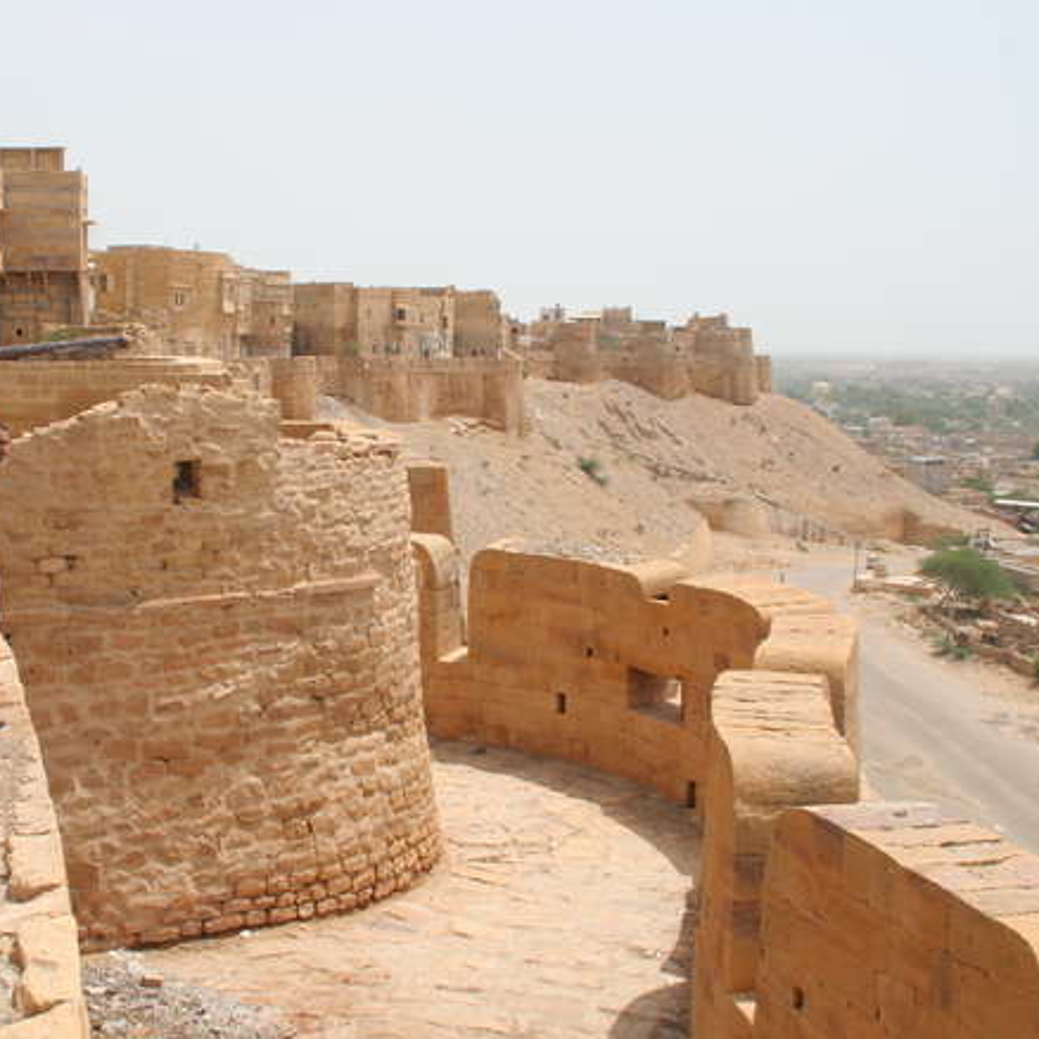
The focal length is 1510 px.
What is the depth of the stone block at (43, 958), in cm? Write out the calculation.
Endpoints: (39, 916), (46, 1011)
Actual size ≈ 24.8 cm
Apparent size = √((46 − 39)² + (1011 − 916)²) = 95 px
Depth = focal length × actual size ÷ apparent size = 1510 × 24.8 ÷ 95 = 394.2 cm
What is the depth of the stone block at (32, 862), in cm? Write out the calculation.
Endpoints: (29, 834), (29, 899)
Actual size ≈ 20.2 cm
Apparent size = 899 − 834 = 65 px
Depth = focal length × actual size ÷ apparent size = 1510 × 20.2 ÷ 65 = 469.3 cm
